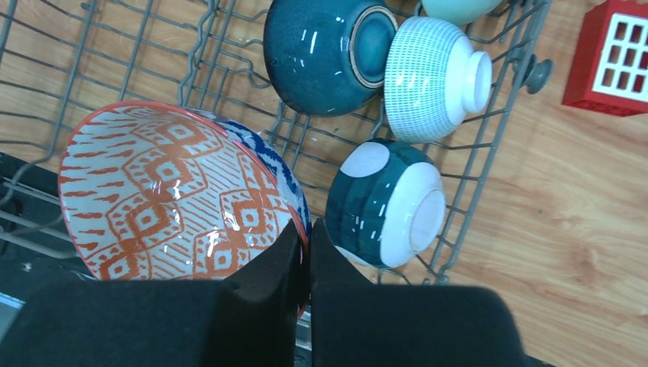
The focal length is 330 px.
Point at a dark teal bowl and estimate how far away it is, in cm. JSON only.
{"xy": [327, 37], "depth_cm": 23.7}
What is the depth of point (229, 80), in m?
0.353
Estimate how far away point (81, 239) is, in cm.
15.2
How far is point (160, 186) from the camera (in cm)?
17.2
